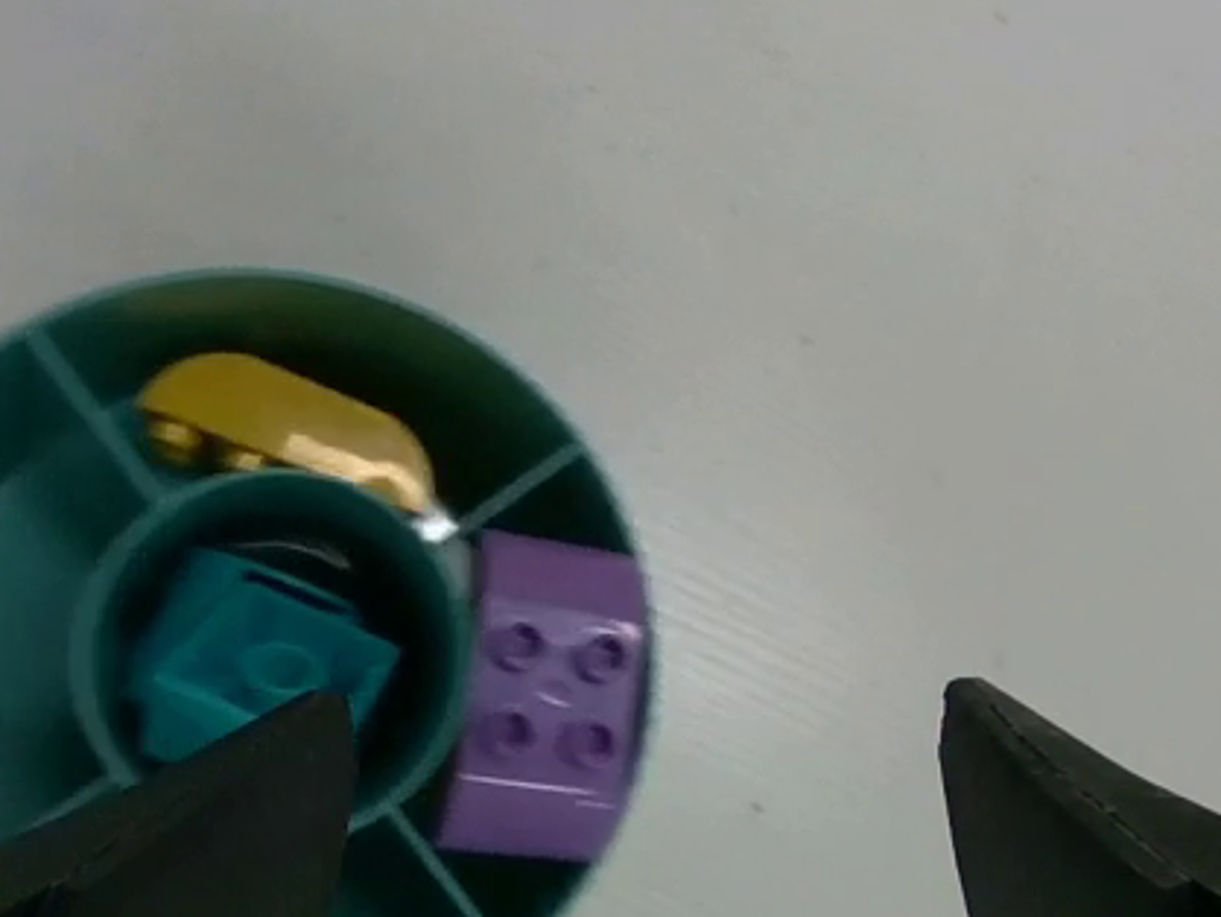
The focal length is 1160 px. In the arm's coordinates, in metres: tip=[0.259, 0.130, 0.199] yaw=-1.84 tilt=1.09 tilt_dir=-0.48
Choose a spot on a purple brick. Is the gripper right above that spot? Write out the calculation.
Purple brick: at (559, 655)
Spot straight below the gripper: (521, 728)
Offset right in the picture ≈ 0.008 m
Offset up in the picture ≈ 0.014 m
Picture right, in the arm's axes = (cos(yaw), sin(yaw)) = (cos(-1.84), sin(-1.84)) = (-0.266, -0.964)
Picture up, in the arm's axes = (-sin(yaw), cos(yaw)) = (0.964, -0.266)
Move = offset right × picture right + offset up × picture up = 0.008 × (-0.266, -0.964) + 0.014 × (0.964, -0.266) = (0.011, -0.011) m
Target = tip + move = (0.259, 0.130) + (0.011, -0.011) = (0.270, 0.119) m
Length of the move = √(0.011² + (-0.011)²) = 0.016 m
Lined up (within 0.02 m)? 0.016 < 0.02, so yes
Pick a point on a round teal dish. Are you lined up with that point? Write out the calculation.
Round teal dish: at (10, 515)
Spot straight below the gripper: (521, 728)
Offset right in the picture ≈ -0.098 m
Offset up in the picture ≈ 0.050 m
Picture right, in the arm's axes = (cos(yaw), sin(yaw)) = (cos(-1.84), sin(-1.84)) = (-0.266, -0.964)
Picture up, in the arm's axes = (-sin(yaw), cos(yaw)) = (0.964, -0.266)
Move = offset right × picture right + offset up × picture up = -0.098 × (-0.266, -0.964) + 0.050 × (0.964, -0.266) = (0.074, 0.081) m
Target = tip + move = (0.259, 0.130) + (0.074, 0.081) = (0.333, 0.211) m
Length of the move = √(0.074² + 0.081²) = 0.110 m
Lined up (within 0.02 m)? 0.110 ≥ 0.02, so no
